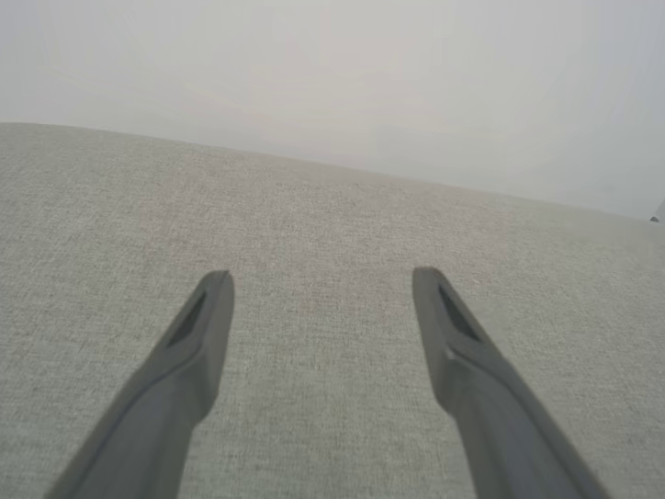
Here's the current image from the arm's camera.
### Checking: how far is pixel (57, 441) from my camera right now?
About 17.0cm.

### Need depth of pixel (124, 100) from the camera.
About 58.6cm from the camera.

### Depth to pixel (357, 291), please.
Roughly 26.2cm.

### I'd like the distance from the camera to pixel (325, 359).
It's about 21.9cm away.

### Is the camera more than 15cm away from pixel (54, 199)?
Yes.

### I'd like the distance from the camera to pixel (282, 221).
Approximately 30.8cm.

